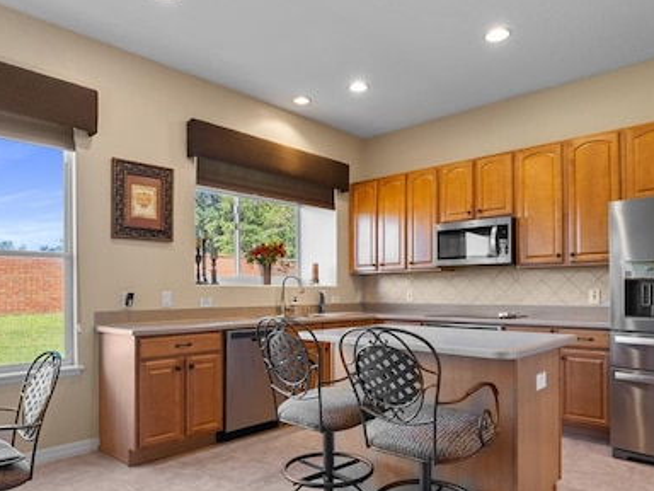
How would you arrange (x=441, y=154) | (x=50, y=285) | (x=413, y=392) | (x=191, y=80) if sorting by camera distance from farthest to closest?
(x=441, y=154) → (x=191, y=80) → (x=50, y=285) → (x=413, y=392)

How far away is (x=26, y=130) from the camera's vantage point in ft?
11.4

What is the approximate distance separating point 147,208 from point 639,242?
3.63 meters

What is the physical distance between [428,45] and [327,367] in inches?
112

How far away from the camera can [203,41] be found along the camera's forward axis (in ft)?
12.6

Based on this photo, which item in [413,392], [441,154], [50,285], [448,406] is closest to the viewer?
[413,392]

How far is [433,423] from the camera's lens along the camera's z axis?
203 centimetres

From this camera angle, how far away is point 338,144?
587 centimetres

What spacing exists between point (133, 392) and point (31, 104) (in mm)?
2035

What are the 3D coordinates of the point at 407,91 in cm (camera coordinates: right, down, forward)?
(74, -140, 478)

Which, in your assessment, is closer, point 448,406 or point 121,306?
point 448,406

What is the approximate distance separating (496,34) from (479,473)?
3000 mm

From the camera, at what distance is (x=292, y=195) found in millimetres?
5277

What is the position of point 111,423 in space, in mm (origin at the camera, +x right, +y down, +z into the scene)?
(-1534, 1269, 3446)

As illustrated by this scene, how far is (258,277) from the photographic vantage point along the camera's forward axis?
16.6 ft

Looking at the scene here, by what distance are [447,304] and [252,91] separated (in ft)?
9.48

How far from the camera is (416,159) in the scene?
223 inches

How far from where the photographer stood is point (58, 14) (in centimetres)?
348

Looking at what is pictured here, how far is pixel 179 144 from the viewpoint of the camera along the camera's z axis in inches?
169

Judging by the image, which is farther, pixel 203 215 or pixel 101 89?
pixel 203 215

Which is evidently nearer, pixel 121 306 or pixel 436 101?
pixel 121 306

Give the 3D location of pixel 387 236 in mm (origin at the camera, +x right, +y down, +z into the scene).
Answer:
(662, -88, 5577)

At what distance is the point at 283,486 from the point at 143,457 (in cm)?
107
